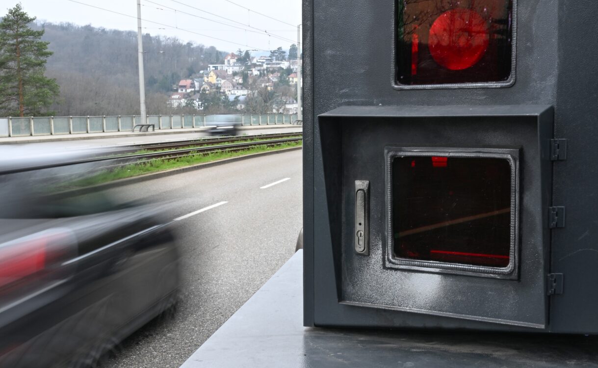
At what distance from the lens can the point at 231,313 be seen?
769 cm

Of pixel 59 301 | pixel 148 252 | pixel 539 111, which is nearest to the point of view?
pixel 539 111

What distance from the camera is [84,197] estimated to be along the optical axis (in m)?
6.44

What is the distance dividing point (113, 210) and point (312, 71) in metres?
4.32

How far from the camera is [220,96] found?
77.3m

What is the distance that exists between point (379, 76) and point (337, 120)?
19cm

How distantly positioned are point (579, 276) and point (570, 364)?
11.4 inches

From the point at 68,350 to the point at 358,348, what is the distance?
3699mm

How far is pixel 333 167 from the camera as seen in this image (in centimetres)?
257

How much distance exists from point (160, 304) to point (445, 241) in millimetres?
5069

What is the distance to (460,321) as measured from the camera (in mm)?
2525

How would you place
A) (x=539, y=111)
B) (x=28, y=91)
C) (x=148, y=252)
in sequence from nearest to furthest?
(x=539, y=111) < (x=148, y=252) < (x=28, y=91)

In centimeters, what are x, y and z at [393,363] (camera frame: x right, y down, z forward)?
(29, 55, 250)

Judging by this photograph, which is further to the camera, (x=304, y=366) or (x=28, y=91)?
(x=28, y=91)

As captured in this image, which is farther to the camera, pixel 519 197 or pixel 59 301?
pixel 59 301

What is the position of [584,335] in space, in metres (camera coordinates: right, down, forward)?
(0.95, 0.51, 2.74)

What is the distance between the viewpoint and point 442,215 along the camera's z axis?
98.8 inches

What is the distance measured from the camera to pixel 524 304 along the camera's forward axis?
2.43 meters

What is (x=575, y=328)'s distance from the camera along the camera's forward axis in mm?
2466

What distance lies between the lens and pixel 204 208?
15511mm

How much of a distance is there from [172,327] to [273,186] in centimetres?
1264

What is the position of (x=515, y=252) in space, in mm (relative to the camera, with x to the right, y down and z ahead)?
(628, 202, 2404)
